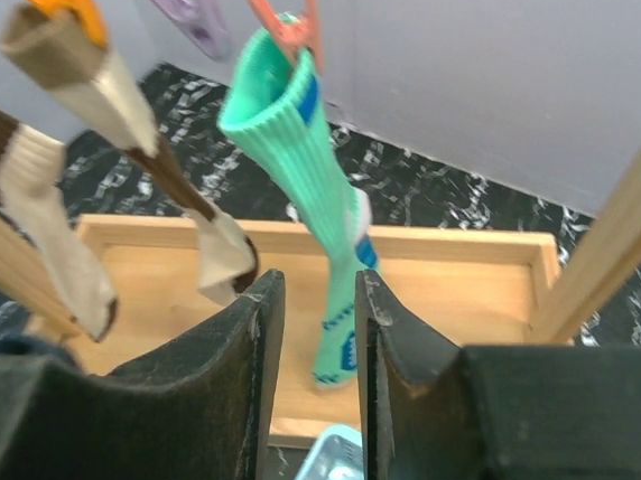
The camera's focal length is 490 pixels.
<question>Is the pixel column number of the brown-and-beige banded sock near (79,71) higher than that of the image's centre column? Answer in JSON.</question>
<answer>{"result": "no"}</answer>
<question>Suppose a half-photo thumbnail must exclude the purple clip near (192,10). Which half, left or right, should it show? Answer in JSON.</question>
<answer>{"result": "right"}</answer>
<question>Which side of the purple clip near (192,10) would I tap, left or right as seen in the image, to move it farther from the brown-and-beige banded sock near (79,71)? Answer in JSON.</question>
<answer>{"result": "left"}</answer>
